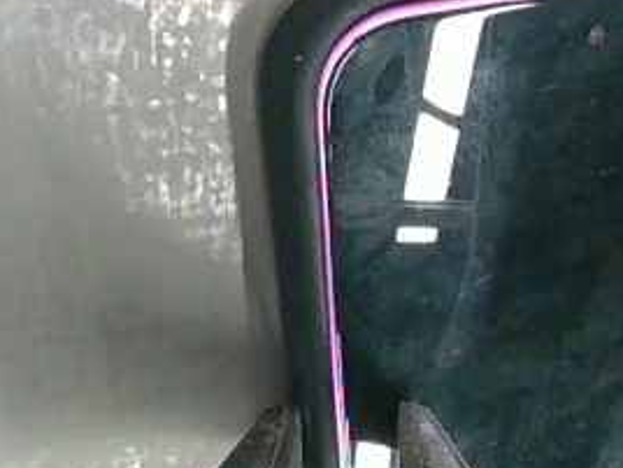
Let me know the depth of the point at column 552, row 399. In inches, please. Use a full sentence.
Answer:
The camera is separated from the point at column 552, row 399 by 6in.
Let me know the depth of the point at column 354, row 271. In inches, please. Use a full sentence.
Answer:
The camera is separated from the point at column 354, row 271 by 5in.
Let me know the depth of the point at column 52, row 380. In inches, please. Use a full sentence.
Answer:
The camera is separated from the point at column 52, row 380 by 5in.
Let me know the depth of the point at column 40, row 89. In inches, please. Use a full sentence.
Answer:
The camera is separated from the point at column 40, row 89 by 4in.
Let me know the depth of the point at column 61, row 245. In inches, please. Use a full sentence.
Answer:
The camera is separated from the point at column 61, row 245 by 5in.
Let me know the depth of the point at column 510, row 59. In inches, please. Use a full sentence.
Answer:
The camera is separated from the point at column 510, row 59 by 5in.
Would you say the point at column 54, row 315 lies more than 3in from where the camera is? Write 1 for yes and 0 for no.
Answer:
1
